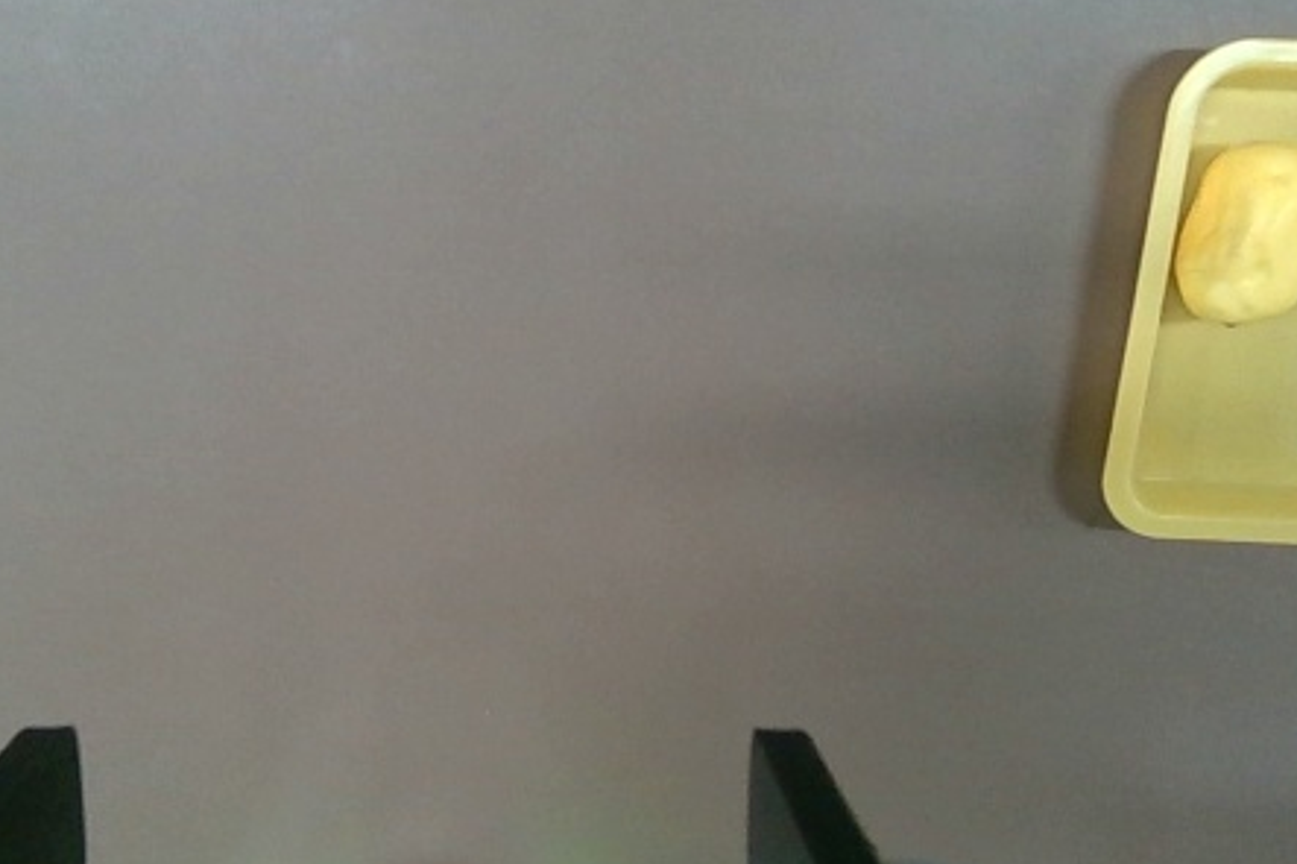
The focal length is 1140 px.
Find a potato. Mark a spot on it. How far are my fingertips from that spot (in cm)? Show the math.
Where the fingertips would meet: at (417, 804), depth ≈ 16.4 cm
Potato: at (1263, 215), depth ≈ 55.9 cm
Ahead = object depth - fingertip depth = 55.9 - 16.4 = 39.5 cm
Right of the fingertips ≈ 39.6 cm
Down from the fingertips ≈ -14.2 cm
Straight-line distance = √(ahead² + right² + down²) = √(39.5² + 39.6² + (-14.2)²) = 57.7 cm
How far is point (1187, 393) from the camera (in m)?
0.625
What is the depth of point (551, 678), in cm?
68.6
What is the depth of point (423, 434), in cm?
65.2
